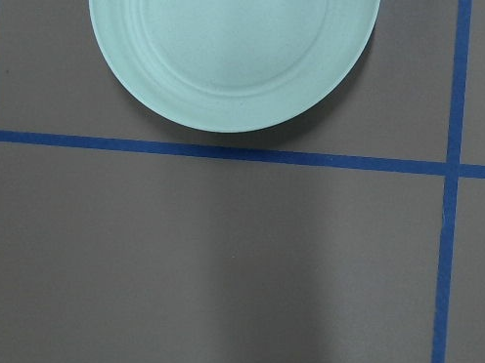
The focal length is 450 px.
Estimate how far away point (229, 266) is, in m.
0.376
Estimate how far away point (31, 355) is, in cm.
39.9
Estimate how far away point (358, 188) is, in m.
0.362
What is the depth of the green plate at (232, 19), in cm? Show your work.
Actual size ≈ 22.1 cm
Edges: (92, 22), (374, 22)
Size in pixels = 374 - 92 = 282 px
Depth = focal length · actual size / size in pixels = 450 · 22.1 / 282 = 35.3 cm
